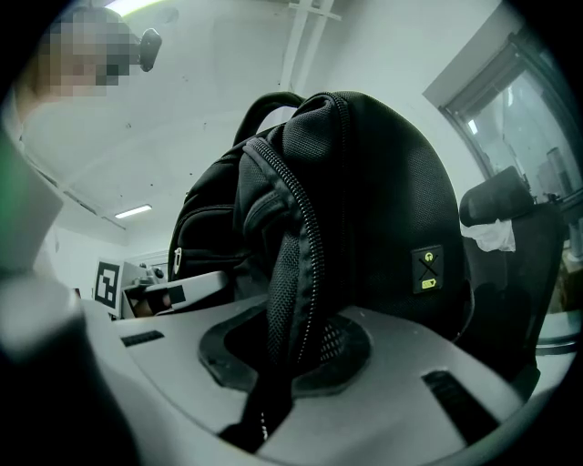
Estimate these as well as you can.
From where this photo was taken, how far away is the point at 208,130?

The depth is 168.9cm.

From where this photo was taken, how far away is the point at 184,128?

The depth is 148.7cm.

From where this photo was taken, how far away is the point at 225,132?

The depth is 183.7cm.

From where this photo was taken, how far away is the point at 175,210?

The depth is 304.3cm.

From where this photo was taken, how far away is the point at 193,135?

The depth is 165.8cm.

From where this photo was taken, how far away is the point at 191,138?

The depth is 170.7cm.

